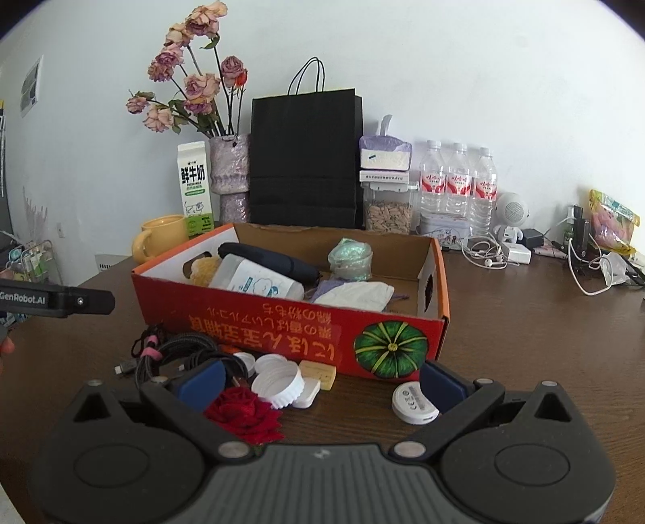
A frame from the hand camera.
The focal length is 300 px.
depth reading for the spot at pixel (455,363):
26.9 cm
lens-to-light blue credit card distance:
not in this picture
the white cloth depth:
33.5 cm
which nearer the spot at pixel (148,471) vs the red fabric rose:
the spot at pixel (148,471)
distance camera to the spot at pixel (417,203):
63.8 cm
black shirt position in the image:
black shirt not found
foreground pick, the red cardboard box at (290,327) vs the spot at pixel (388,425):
the spot at pixel (388,425)
